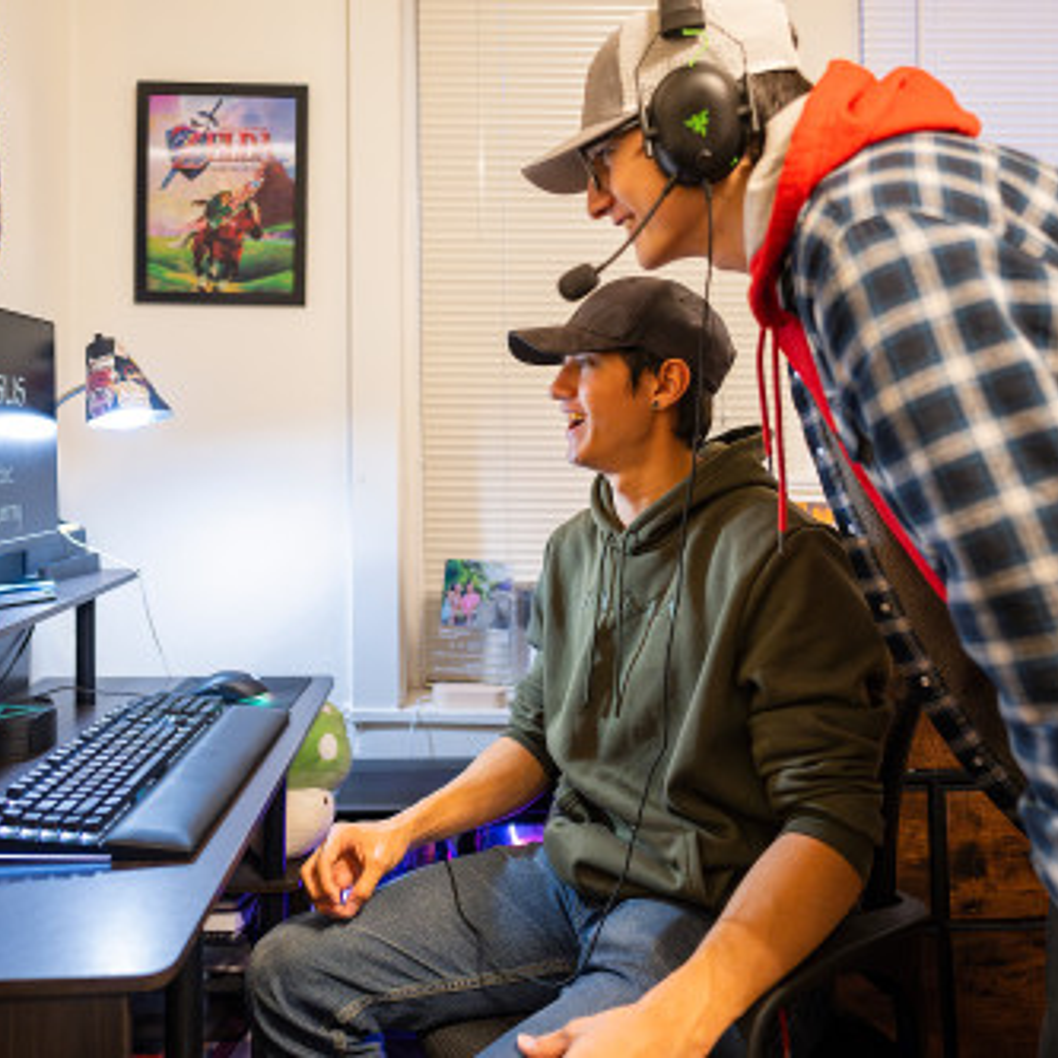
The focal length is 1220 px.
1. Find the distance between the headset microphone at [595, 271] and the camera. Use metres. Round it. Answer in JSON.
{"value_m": 1.29}
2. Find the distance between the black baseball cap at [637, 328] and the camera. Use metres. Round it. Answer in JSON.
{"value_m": 1.56}
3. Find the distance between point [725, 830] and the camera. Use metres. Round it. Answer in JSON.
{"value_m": 1.28}
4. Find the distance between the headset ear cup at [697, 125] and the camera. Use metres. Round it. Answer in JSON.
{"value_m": 1.00}
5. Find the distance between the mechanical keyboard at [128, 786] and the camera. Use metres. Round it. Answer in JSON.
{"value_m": 1.27}
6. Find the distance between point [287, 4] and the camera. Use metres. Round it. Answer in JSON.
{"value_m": 2.31}
